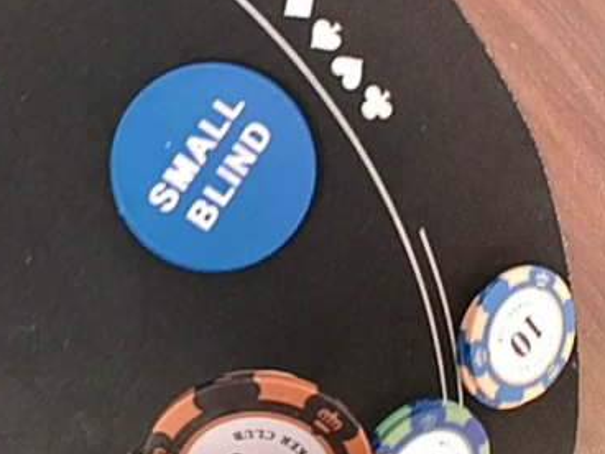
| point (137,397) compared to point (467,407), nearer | Point (137,397). |
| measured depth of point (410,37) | 6 in. |
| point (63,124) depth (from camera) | 5 in. |
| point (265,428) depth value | 3 in. |
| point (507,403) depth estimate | 6 in. |
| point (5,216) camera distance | 5 in. |
